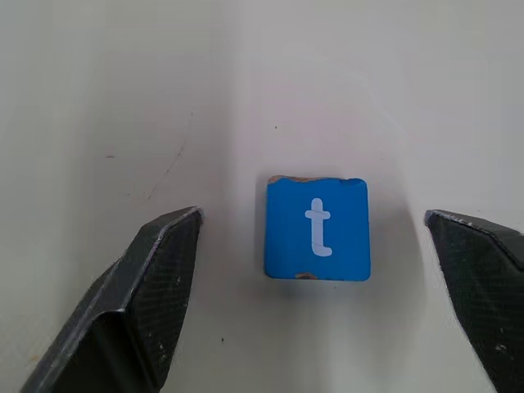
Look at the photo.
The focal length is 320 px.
Measured across, the blue block comes to 31 millimeters.
The distance between the lens and the blue block is 98 millimeters.
